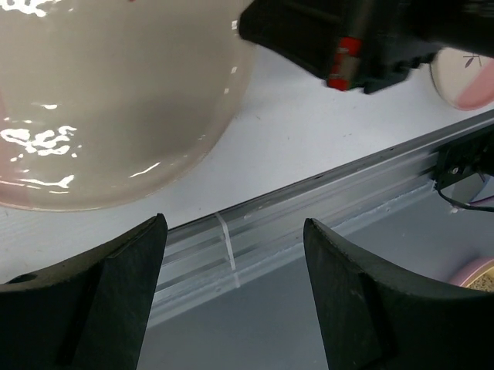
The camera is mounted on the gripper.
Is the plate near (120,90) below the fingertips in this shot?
No.
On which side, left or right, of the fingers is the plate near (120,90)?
For the plate near (120,90), it's left.
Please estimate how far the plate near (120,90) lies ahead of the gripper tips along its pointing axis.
0.088 meters ahead.
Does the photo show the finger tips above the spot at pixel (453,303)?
Yes.
